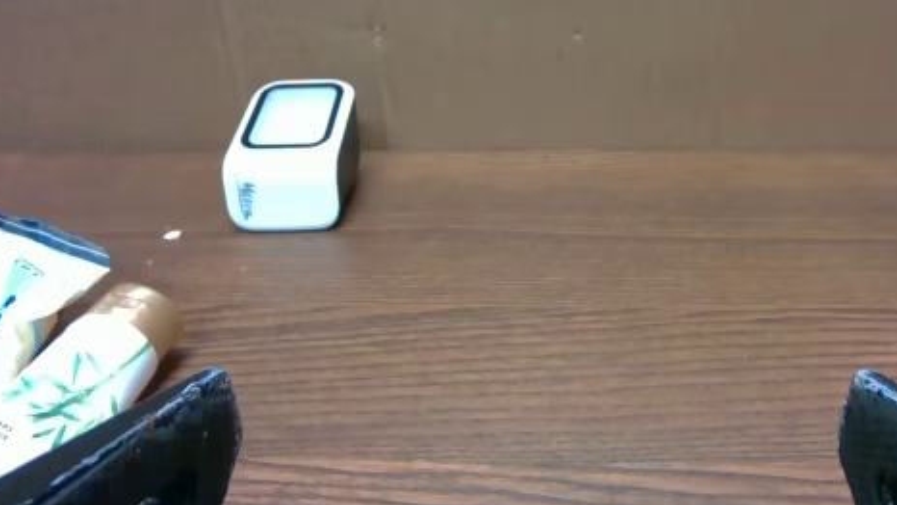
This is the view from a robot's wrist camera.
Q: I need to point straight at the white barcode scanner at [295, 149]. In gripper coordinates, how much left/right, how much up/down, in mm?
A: Left by 192 mm, down by 115 mm
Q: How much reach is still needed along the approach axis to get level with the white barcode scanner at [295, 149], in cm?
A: 38.3 cm
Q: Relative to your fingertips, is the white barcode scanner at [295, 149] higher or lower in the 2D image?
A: Higher
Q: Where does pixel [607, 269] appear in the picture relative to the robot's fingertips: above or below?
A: Above
